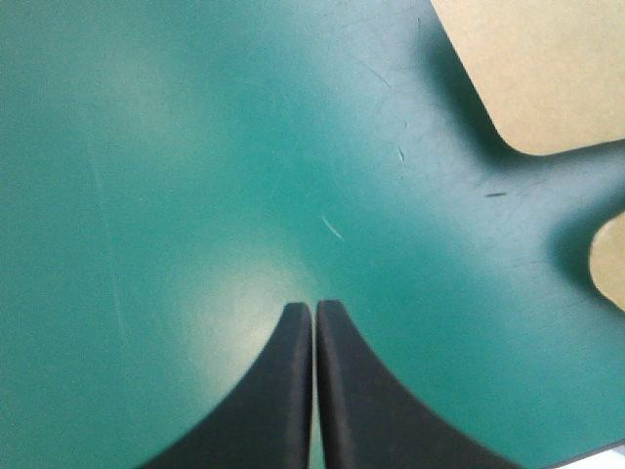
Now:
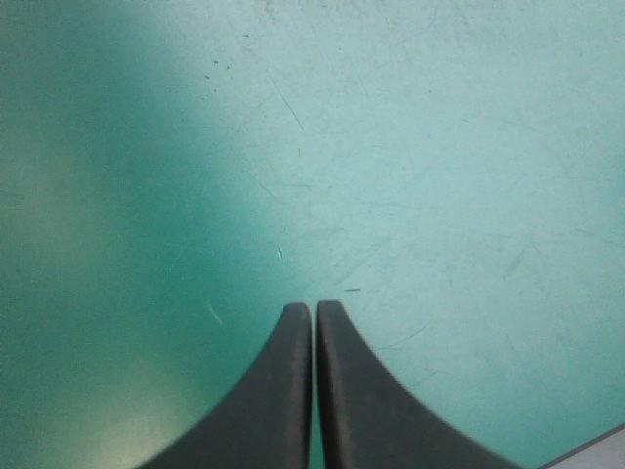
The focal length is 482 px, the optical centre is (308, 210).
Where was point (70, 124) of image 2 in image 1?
[149, 19]
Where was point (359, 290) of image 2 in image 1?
[505, 194]
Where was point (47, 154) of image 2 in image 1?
[132, 59]
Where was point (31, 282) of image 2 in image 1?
[141, 200]
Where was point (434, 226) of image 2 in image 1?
[608, 105]
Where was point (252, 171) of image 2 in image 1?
[361, 55]
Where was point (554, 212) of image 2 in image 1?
out of view
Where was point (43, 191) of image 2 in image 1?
[135, 102]
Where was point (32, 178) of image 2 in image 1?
[122, 87]
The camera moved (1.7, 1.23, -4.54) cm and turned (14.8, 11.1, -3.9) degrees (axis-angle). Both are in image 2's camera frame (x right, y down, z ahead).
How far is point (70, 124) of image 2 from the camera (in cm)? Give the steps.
Match in image 1: (149, 19)
Lens distortion: small
Without the rotation = (149, 19) rotated by (-14.8, -11.1, 3.9) degrees = (62, 130)
Parallax in x = 62 - 70 = -8 px, too small to triangulate
Depth by eye ~ 34.3 cm
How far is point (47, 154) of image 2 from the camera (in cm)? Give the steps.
Match in image 1: (132, 59)
Lens distortion: small
Without the rotation = (132, 59) rotated by (-14.8, -11.1, 3.9) degrees = (36, 166)
Parallax in y = 166 - 154 = 12 px
Pixels from centre = 166 - 210 = -44 px
Depth = (focal length * move down - pixels from centre * move ahead) / parallax = (482 * 1.23 - (-44) * (-4.54)) / 12 = (592.86 - 199.76) / 12 = 393.1 / 12 = 32.8 cm
